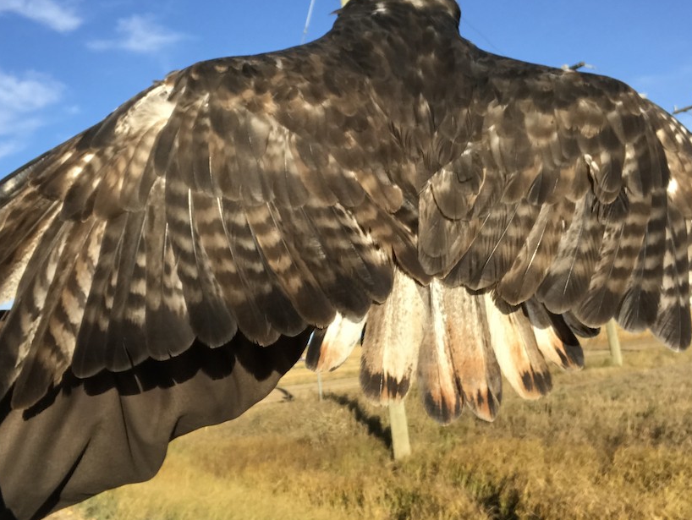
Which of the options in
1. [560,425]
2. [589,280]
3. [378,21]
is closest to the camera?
[589,280]

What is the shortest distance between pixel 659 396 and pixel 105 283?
1321 centimetres

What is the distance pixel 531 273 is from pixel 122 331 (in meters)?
1.41

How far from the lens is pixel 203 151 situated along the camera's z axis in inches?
93.0

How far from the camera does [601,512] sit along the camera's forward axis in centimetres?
797

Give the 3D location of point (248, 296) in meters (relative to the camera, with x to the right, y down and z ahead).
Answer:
(-0.29, 0.11, 2.20)

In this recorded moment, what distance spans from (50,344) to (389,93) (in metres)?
1.53

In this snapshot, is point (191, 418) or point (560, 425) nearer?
point (191, 418)

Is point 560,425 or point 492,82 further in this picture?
point 560,425

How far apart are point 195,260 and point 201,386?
15.0 inches

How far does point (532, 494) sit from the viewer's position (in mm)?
9200

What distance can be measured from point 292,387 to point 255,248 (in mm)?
22345

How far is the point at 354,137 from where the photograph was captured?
257 cm

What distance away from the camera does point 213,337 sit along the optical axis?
2081 millimetres

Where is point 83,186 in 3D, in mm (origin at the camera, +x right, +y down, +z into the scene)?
(-823, -231, 2303)

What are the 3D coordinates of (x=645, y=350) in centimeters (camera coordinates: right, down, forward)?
(926, 279, 2333)

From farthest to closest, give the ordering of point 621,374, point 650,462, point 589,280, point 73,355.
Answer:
point 621,374, point 650,462, point 589,280, point 73,355

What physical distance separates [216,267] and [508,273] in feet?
3.45

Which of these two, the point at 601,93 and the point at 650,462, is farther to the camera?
the point at 650,462

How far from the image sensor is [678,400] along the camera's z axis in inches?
509

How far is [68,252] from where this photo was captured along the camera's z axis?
223cm

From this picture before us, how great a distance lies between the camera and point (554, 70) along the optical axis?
306 centimetres

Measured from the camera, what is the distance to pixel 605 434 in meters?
11.5
